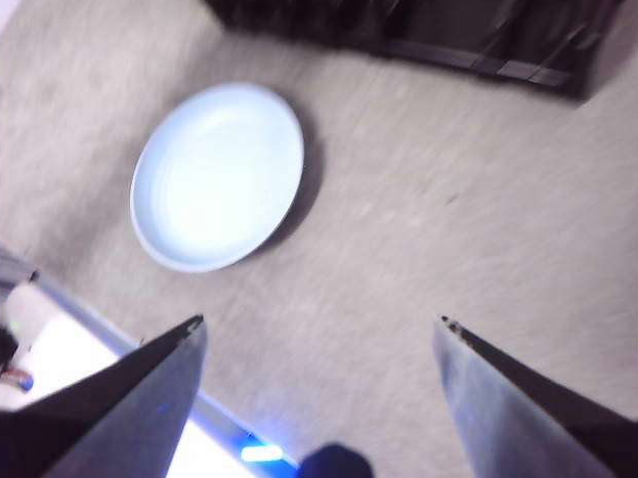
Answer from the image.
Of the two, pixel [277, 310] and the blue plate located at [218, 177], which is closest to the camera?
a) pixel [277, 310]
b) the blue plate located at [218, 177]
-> a
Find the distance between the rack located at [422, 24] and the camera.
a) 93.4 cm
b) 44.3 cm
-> b
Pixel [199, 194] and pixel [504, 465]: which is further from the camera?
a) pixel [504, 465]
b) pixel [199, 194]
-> b
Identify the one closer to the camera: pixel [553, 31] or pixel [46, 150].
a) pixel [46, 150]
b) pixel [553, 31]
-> b
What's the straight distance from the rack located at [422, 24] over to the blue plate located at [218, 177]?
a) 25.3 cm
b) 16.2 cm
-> a
